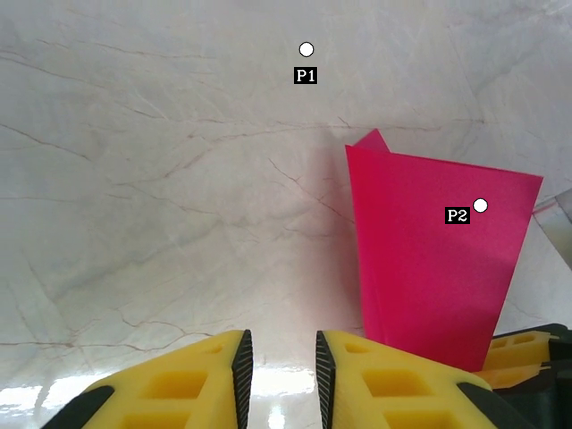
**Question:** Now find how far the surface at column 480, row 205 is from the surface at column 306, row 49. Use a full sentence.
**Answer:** distance from the surface at column 306, row 49 to the surface at column 480, row 205 is roughly 102 millimetres

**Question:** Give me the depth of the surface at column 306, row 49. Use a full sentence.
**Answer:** Seen from the camera, the surface at column 306, row 49 lies at a depth of 162 millimetres.

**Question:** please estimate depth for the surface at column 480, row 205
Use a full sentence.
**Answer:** The surface at column 480, row 205 sits 139 millimetres from the camera.

